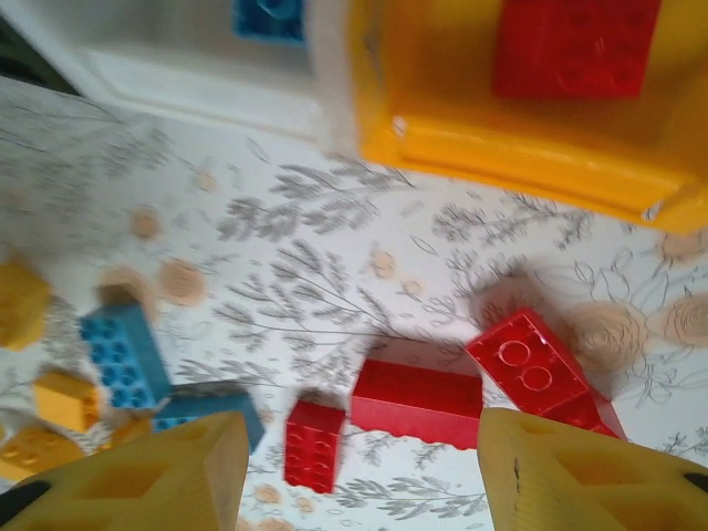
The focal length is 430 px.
- Report the depth value at the bin seen at (520, 154).
a. 5.5 in
b. 8.6 in
c. 3.5 in
- a
- i need the depth for the red brick seen at (575, 44)
a. 2.7 in
b. 1.3 in
c. 5.6 in
d. 11.6 in
- c
- What depth does the camera see the spot at pixel (298, 472) at?
a. 10.0 in
b. 35.5 in
c. 18.8 in
d. 66.8 in
- a
- Is the spot at pixel (256, 95) set back farther from the camera than the spot at pixel (83, 373)?
a. Yes
b. No
- b
- Tell me how far into the scene the spot at pixel (37, 232) sits, measured from the camera.
a. 6.1 in
b. 17.1 in
c. 10.2 in
- c
